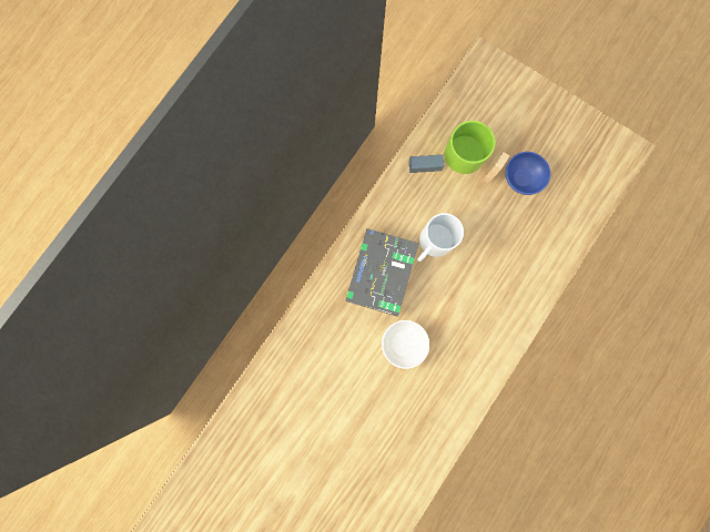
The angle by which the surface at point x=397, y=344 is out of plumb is 88 deg.
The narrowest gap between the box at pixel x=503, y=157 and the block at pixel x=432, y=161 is 10.3 cm.
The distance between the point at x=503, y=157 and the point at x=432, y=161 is 16.6 cm.
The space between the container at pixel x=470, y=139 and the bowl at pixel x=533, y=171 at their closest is 4.9 cm.
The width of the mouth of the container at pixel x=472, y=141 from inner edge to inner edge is 9.5 cm.
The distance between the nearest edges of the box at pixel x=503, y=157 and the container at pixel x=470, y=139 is 1.9 cm.
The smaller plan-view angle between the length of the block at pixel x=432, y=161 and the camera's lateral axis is 4 deg.
